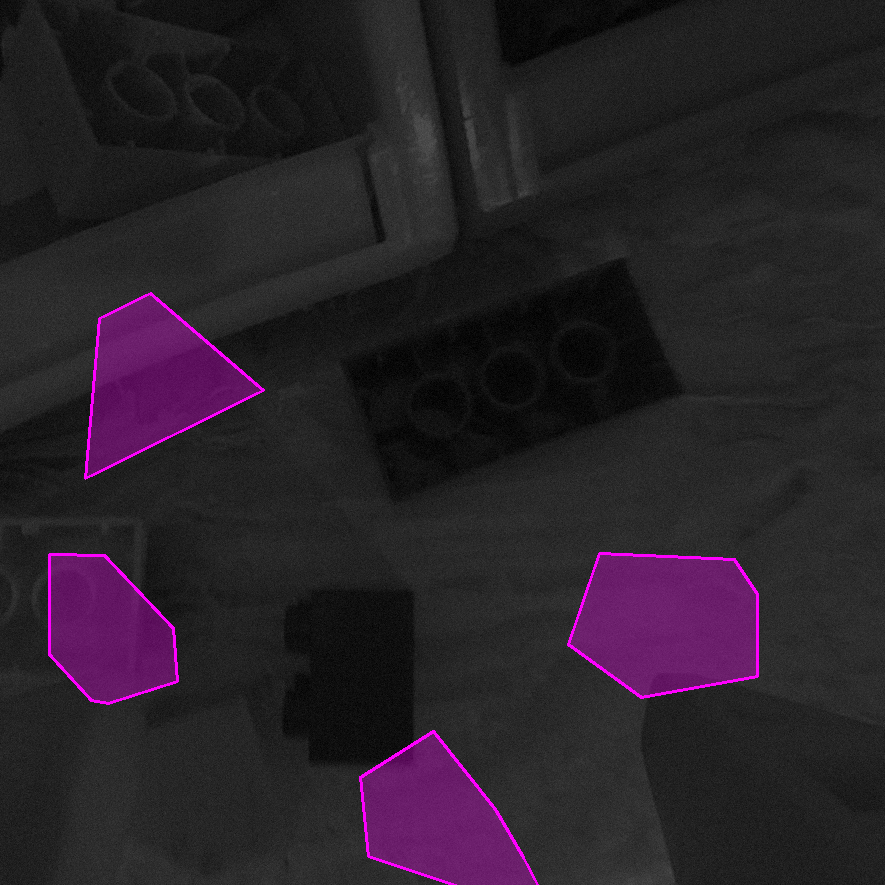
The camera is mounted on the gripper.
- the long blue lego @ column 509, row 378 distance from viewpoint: 15.4 centimeters
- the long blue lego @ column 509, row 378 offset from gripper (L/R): Right: 2.5 centimeters
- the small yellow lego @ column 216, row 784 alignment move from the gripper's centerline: Left: 3.1 centimeters, down: 3.9 centimeters
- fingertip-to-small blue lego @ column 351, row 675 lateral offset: Left: 0.8 centimeters
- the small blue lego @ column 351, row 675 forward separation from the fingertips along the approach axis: 3.2 centimeters
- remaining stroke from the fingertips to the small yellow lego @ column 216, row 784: 2.1 centimeters
